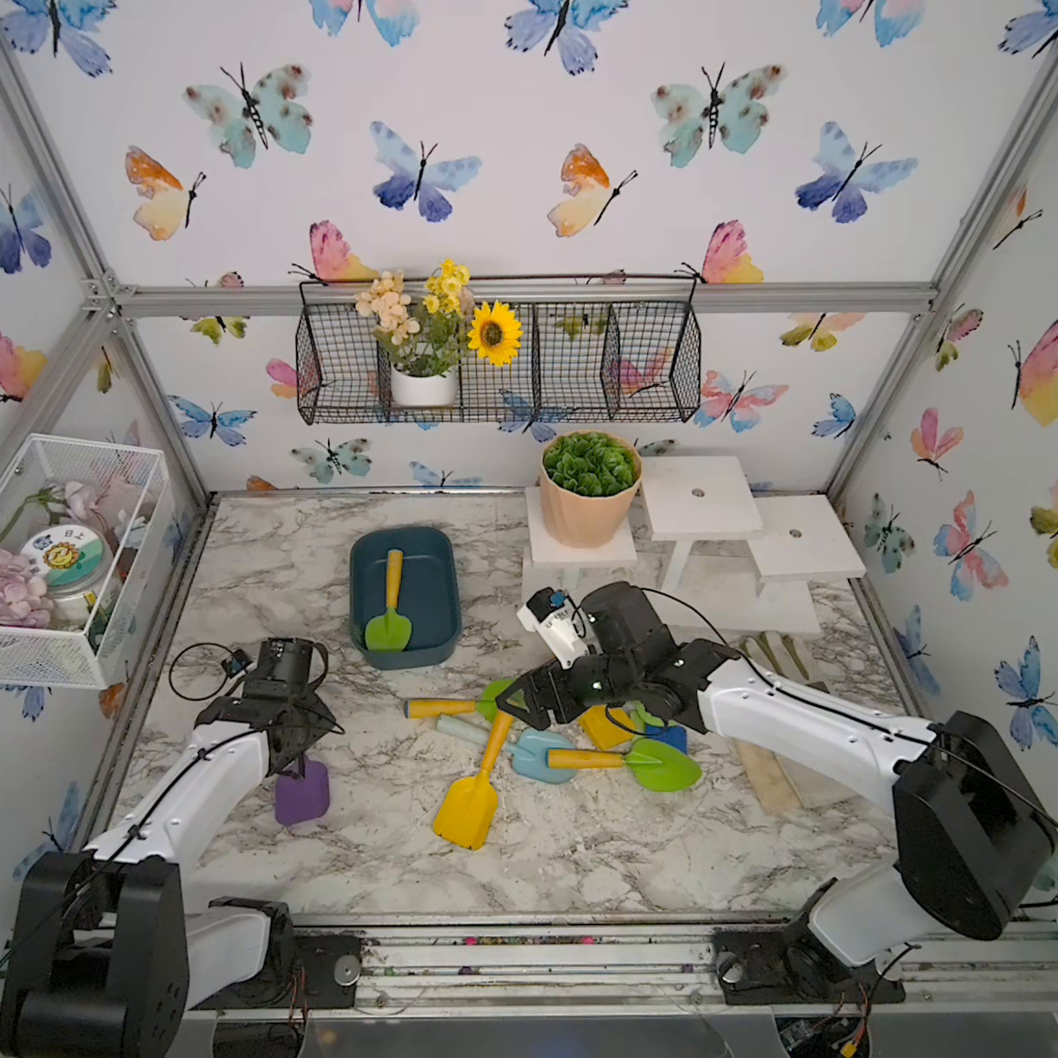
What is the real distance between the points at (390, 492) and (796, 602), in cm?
74.4
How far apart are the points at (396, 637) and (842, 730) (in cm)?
67.1
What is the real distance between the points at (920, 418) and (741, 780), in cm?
62.1
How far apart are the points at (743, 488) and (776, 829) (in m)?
0.454
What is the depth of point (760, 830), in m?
0.855
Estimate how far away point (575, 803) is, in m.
0.879
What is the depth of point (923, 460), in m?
1.019
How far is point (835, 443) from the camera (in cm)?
117.5
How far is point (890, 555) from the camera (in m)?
1.109
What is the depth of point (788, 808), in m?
0.872
